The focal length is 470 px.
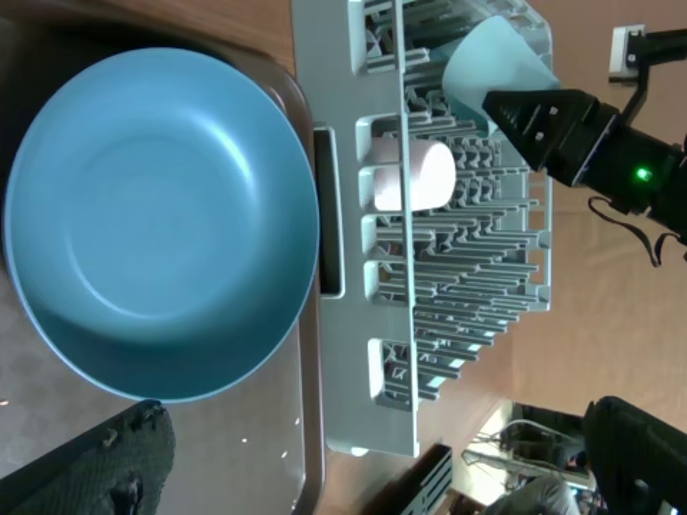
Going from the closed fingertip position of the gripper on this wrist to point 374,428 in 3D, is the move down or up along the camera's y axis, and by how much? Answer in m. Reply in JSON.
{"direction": "down", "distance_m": 0.121}

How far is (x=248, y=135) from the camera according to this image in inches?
13.07

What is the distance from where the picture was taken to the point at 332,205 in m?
0.401

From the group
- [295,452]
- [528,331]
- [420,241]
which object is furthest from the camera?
[528,331]

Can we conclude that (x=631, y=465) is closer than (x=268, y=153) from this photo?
Yes

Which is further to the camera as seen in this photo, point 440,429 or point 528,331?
point 528,331

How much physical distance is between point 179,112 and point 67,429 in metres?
0.202

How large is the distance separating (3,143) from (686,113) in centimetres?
89.2

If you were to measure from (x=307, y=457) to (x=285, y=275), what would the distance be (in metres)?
0.193

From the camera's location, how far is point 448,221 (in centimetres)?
58.7

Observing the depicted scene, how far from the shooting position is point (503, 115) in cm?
38.0

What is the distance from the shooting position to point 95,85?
9.58 inches

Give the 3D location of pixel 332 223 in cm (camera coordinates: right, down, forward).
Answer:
(-0.9, -2.9, 40.4)

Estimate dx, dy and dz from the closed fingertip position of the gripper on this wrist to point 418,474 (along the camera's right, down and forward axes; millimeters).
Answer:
(96, 260, 526)

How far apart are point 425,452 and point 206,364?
0.447 meters

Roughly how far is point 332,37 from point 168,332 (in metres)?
0.257

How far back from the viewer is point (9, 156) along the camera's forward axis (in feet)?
0.801

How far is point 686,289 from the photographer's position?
29.70 inches

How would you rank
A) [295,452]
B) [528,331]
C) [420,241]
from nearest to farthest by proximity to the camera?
[295,452] < [420,241] < [528,331]

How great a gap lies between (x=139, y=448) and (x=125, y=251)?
9.09 inches

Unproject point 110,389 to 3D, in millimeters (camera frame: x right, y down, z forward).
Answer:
(-117, 67, 242)

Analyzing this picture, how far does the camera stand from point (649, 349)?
0.801m

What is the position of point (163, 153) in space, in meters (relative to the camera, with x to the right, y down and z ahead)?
(-0.115, -0.067, 0.307)

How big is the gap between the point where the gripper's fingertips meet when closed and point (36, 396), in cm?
23.9

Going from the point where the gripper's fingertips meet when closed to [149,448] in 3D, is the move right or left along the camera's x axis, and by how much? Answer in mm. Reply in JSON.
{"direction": "left", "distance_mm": 42}

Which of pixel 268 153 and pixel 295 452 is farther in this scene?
pixel 295 452

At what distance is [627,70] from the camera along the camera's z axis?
337 millimetres
